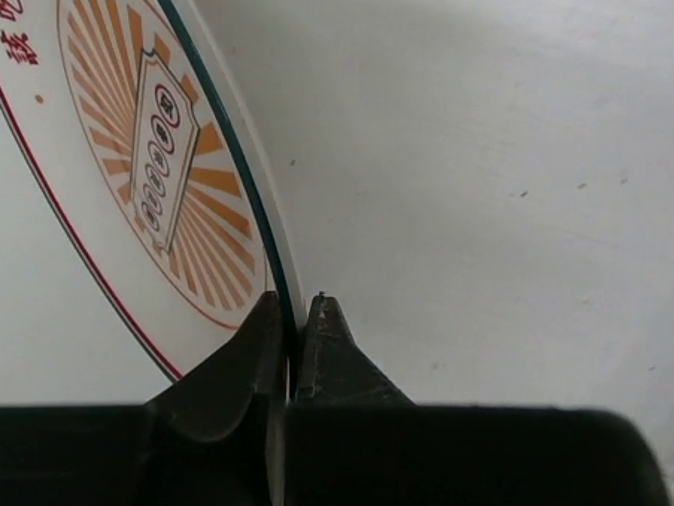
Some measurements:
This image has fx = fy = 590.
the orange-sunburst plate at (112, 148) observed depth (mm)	183
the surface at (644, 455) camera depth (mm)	34
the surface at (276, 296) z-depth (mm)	139
